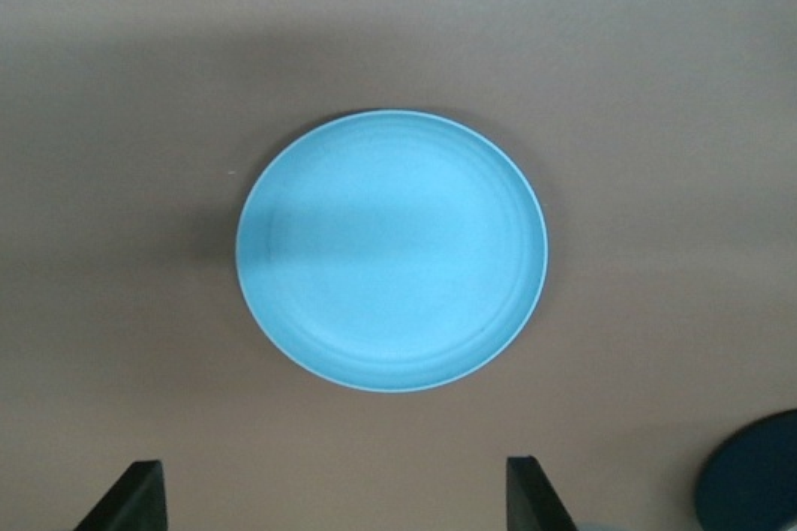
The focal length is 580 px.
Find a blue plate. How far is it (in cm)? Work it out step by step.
Location: (390, 245)
Edge pixels: (237, 251), (547, 251)
Size in the image = 547 - 237 = 310 px
Real size ≈ 20.1 cm
Distance = focal length * real size / size in the image = 580 * 20.1 / 310 = 37.6 cm
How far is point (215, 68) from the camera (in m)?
0.345
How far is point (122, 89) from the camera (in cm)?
35.1
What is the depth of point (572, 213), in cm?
37.8
